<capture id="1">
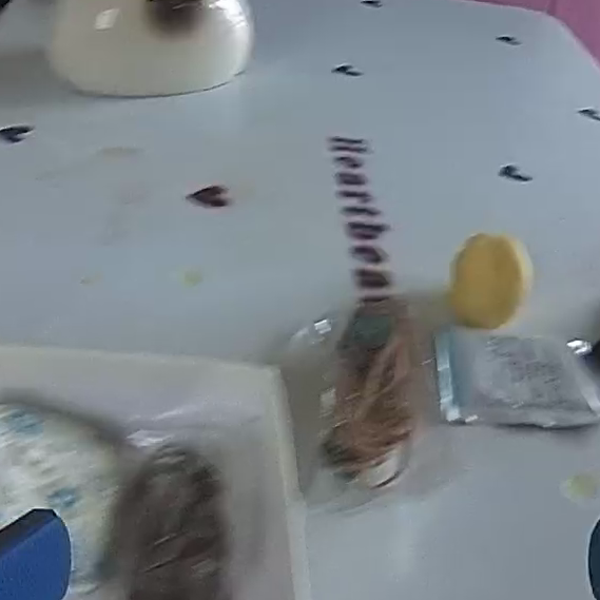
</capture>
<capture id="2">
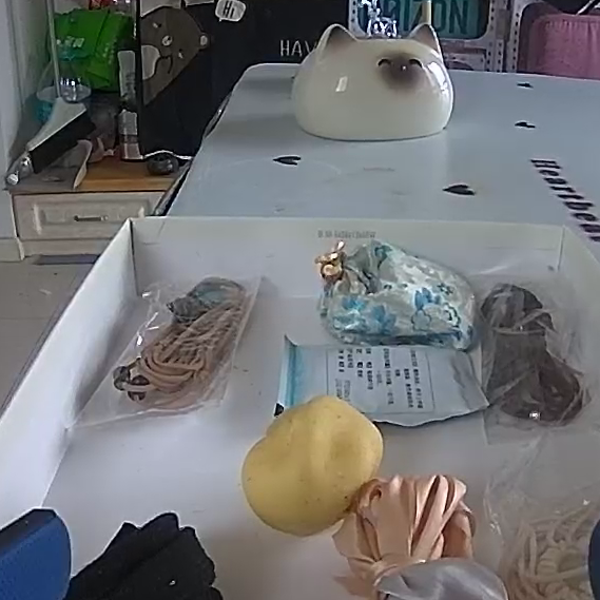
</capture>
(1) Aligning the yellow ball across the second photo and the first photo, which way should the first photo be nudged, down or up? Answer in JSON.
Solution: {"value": "down"}
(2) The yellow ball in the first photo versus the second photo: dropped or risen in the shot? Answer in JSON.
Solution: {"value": "risen"}
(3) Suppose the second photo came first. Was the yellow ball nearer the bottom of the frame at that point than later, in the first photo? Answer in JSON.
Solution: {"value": "yes"}
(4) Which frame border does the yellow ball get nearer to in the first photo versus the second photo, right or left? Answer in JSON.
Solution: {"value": "right"}
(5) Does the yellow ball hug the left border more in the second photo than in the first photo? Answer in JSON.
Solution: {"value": "yes"}
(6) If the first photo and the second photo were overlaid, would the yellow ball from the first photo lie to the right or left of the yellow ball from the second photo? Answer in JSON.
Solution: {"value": "right"}
